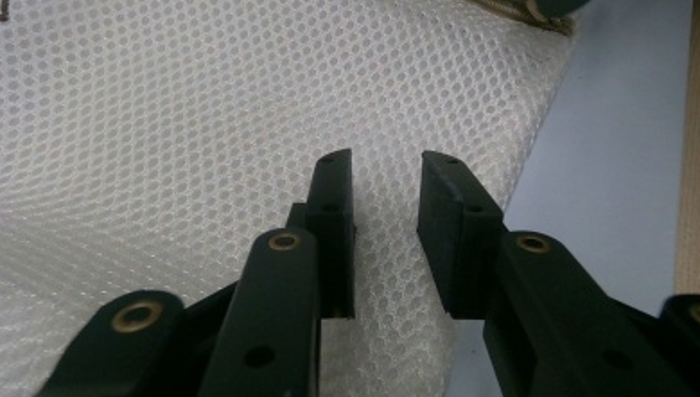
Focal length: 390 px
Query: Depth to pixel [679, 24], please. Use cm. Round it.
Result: 15 centimeters
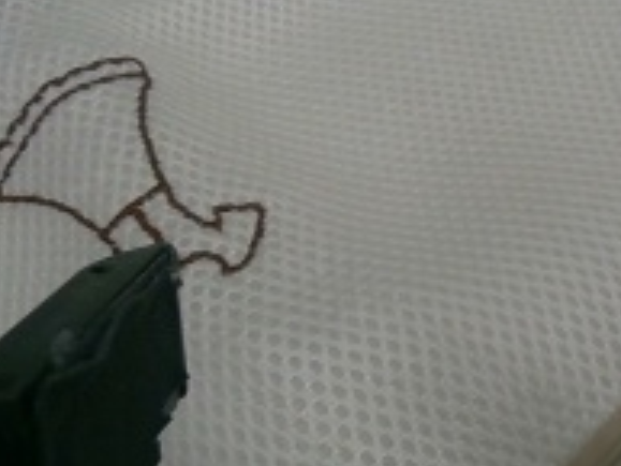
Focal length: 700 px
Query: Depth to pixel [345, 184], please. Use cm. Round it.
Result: 17 centimeters
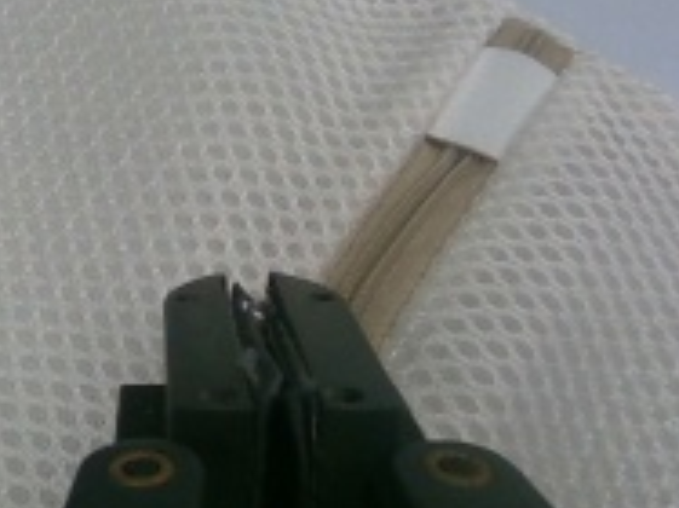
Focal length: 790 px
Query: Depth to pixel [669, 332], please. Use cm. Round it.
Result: 11 centimeters
